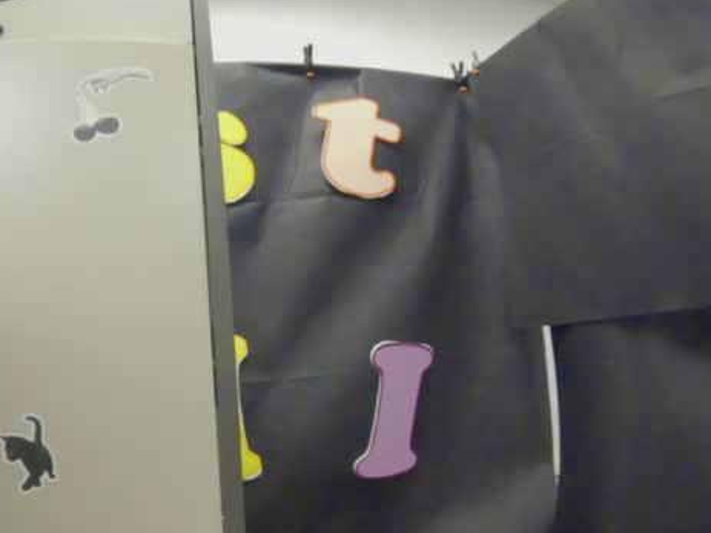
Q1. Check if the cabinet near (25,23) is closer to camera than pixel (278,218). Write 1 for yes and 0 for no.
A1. 1

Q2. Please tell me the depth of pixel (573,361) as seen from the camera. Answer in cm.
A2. about 82.7 cm

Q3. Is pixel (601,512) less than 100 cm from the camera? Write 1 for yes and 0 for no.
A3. 1

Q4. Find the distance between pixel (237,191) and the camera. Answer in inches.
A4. about 34.4 in

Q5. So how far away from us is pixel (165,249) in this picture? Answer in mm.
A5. about 335 mm

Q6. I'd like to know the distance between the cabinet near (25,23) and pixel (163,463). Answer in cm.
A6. about 49.4 cm

